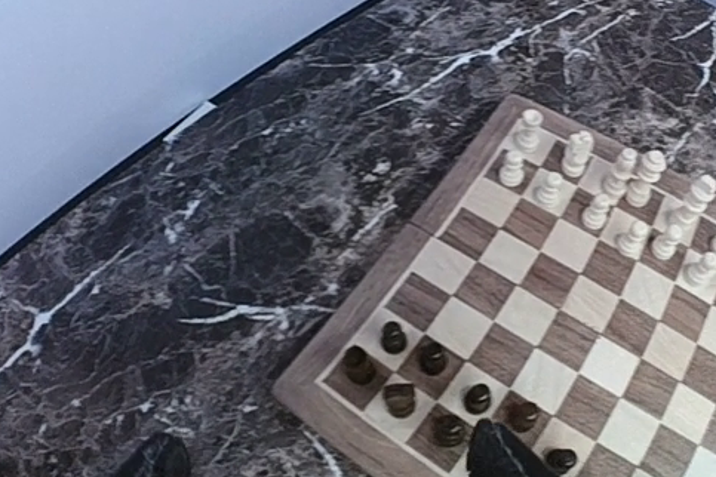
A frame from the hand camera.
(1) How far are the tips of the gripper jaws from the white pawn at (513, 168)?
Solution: Looks like 274 mm.
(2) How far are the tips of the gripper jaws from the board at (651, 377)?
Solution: Looks like 251 mm.
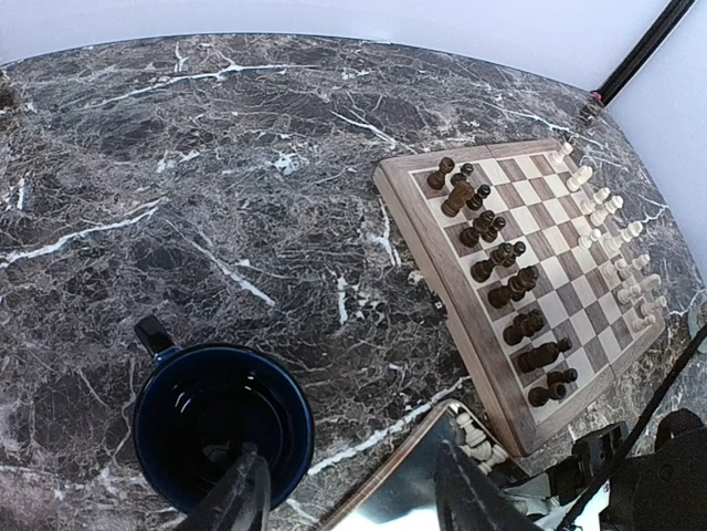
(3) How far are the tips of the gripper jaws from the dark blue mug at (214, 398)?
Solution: Looks like 164 mm.
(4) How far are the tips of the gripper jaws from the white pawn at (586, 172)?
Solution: Looks like 429 mm.
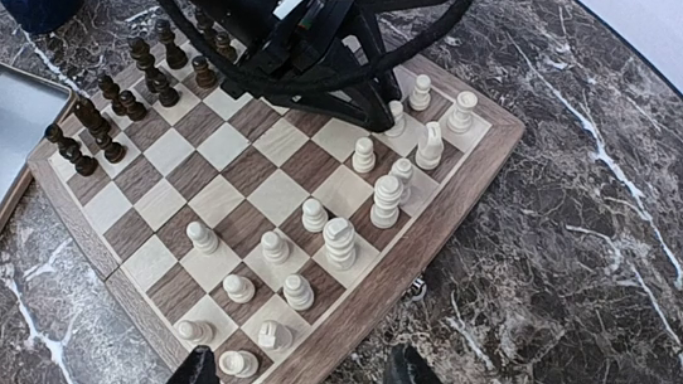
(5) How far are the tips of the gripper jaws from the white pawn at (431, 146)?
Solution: Looks like 189 mm.
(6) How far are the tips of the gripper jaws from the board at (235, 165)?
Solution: Looks like 212 mm.
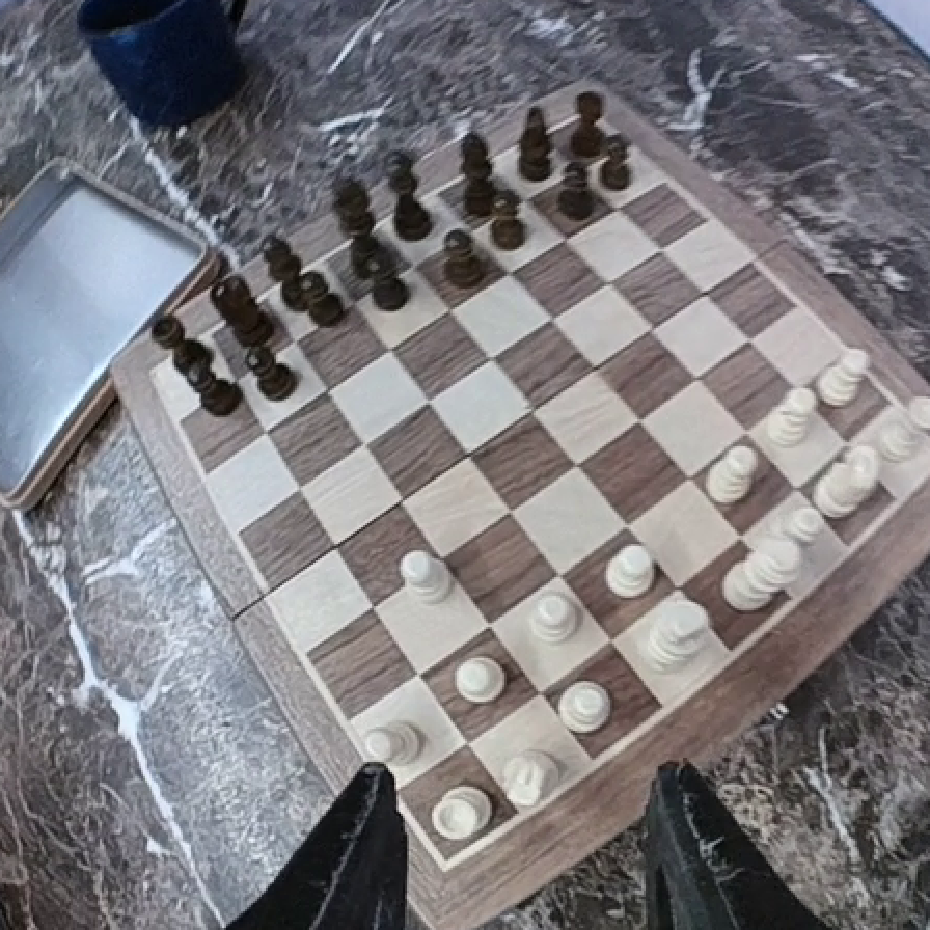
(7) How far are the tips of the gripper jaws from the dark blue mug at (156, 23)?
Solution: Looks like 406 mm.
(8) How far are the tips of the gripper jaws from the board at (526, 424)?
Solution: Looks like 190 mm.
